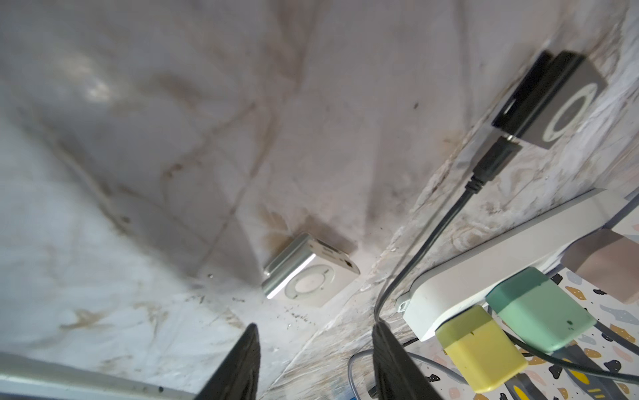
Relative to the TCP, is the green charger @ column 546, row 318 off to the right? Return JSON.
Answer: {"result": true}
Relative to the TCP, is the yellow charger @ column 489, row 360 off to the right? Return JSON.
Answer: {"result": true}
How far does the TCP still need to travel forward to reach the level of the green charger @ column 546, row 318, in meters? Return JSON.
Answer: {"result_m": 0.049}
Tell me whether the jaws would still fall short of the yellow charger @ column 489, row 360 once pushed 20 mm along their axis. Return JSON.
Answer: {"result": true}
